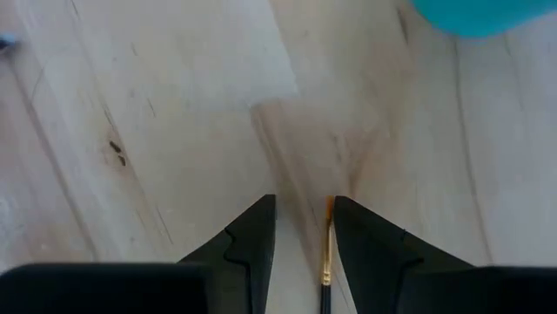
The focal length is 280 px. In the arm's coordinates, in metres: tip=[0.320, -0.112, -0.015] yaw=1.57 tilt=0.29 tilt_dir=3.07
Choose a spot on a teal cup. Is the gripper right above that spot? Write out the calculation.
Teal cup: pixel (475, 16)
Where the gripper would land: (306, 206)
Offset right in the image ≈ 0.054 m
Offset up in the image ≈ 0.067 m
Image right, in the arm's axes = (cos(yaw), sin(yaw)) = (cos(1.57), sin(1.57)) = (0.001, 1.000)
Image up, in the arm's axes = (-sin(yaw), cos(yaw)) = (-1.000, 0.001)
Move = offset right * image right + offset up * image up = 0.054 * (0.001, 1.000) + 0.067 * (-1.000, 0.001) = (-0.067, 0.054) m
Target = tip + move = (0.320, -0.112) + (-0.067, 0.054) = (0.253, -0.058) m
Length of the move = sqrt((-0.067)^2 + 0.054^2) = 0.086 m
Lined up (within 0.02 m)? 0.086 >= 0.02, so no
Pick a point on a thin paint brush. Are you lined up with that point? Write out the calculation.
Thin paint brush: pixel (326, 253)
Where the gripper would land: (306, 206)
Offset right in the image ≈ 0.008 m
Offset up in the image ≈ -0.019 m
Image right, in the arm's axes = (cos(yaw), sin(yaw)) = (cos(1.57), sin(1.57)) = (0.001, 1.000)
Image up, in the arm's axes = (-sin(yaw), cos(yaw)) = (-1.000, 0.001)
Move = offset right * image right + offset up * image up = 0.008 * (0.001, 1.000) + (-0.019) * (-1.000, 0.001) = (0.019, 0.008) m
Target = tip + move = (0.320, -0.112) + (0.019, 0.008) = (0.339, -0.104) m
Length of the move = sqrt(0.019^2 + 0.008^2) = 0.021 m
Lined up (within 0.02 m)? 0.021 >= 0.02, so no
